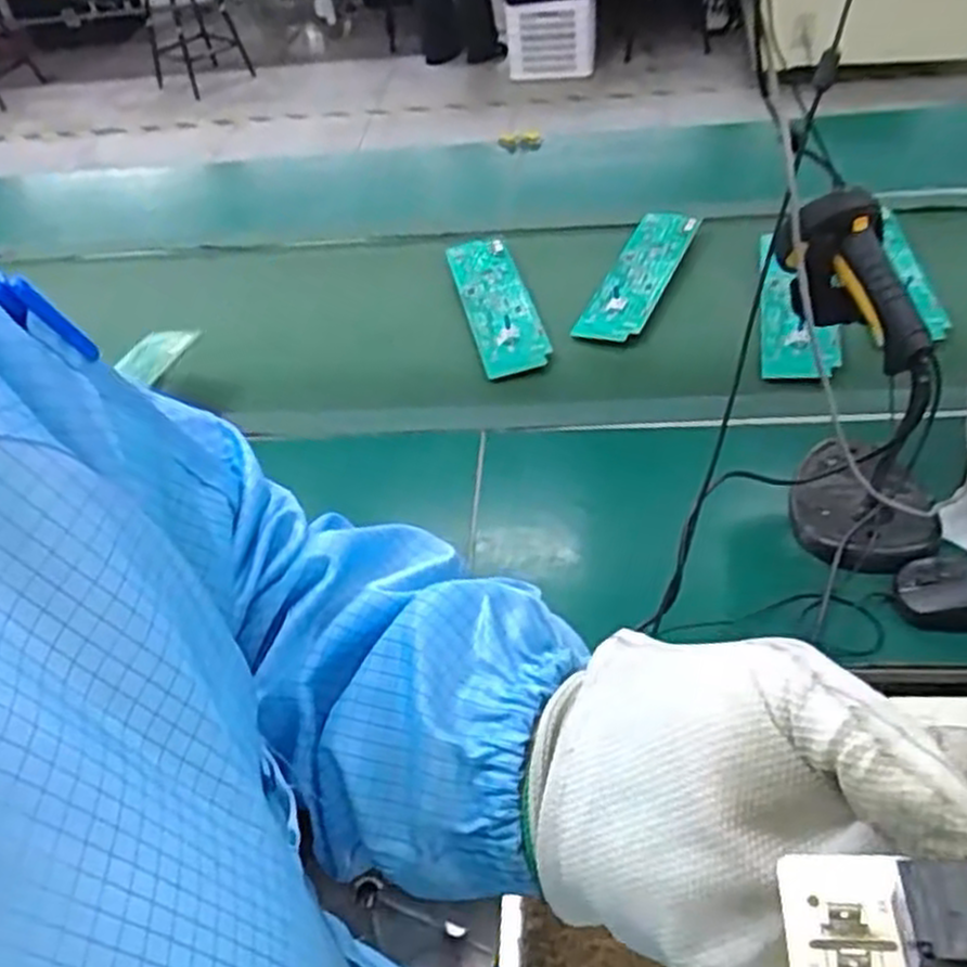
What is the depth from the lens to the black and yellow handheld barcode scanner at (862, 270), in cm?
69.4
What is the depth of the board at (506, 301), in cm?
109.7
